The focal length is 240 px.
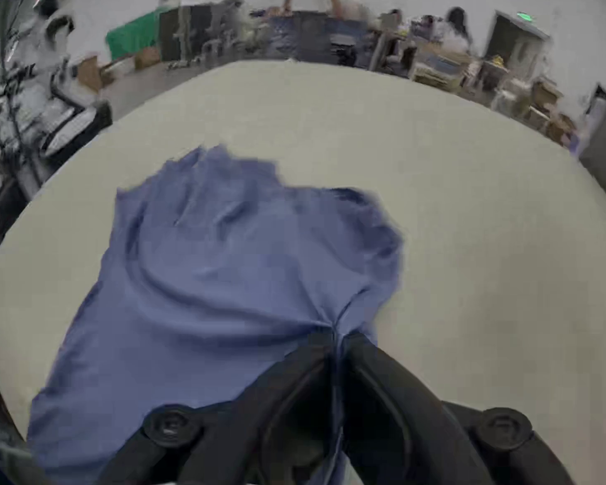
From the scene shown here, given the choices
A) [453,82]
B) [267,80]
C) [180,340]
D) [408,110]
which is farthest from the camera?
[453,82]

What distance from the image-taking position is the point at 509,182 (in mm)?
329

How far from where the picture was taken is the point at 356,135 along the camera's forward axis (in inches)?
15.88

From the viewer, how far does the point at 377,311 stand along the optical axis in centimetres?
17.6

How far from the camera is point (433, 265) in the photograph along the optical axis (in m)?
0.231

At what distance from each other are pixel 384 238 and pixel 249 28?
3773mm

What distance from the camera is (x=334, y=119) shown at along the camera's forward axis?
1.460ft

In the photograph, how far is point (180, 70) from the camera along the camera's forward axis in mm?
3303

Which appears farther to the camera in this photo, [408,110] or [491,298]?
[408,110]

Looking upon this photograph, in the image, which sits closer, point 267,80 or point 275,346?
point 275,346

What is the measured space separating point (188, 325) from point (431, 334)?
206mm

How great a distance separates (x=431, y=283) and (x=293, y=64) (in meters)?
1.065

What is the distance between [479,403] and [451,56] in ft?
9.145

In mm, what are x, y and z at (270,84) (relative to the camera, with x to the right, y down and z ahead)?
(-116, -481, 620)

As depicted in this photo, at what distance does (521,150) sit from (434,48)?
207.9 cm

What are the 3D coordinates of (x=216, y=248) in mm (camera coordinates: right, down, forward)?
(-72, 6, 191)

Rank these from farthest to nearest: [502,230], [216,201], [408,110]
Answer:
[408,110]
[502,230]
[216,201]

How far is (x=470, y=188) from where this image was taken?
31.2cm

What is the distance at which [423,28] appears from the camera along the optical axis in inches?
73.06

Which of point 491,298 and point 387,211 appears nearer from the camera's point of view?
point 491,298

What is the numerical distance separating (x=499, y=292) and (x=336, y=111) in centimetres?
47.3

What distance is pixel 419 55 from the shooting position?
174.0 cm

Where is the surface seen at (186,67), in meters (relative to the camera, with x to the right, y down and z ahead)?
(-2.379, -3.249, 3.396)
